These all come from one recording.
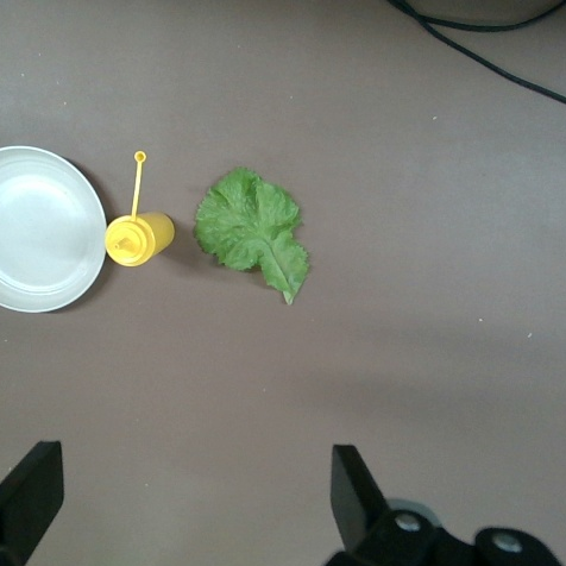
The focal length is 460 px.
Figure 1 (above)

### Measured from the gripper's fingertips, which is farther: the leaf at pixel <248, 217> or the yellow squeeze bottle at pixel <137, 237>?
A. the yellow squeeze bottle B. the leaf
B. the leaf

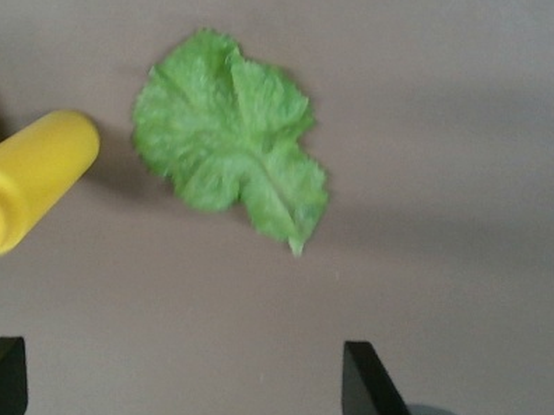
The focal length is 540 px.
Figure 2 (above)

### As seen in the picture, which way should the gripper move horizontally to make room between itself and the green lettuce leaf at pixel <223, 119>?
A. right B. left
B. left

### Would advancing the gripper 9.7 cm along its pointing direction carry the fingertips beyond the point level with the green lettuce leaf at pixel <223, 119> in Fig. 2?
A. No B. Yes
A. No

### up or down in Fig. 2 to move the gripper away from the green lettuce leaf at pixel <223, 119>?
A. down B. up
A. down

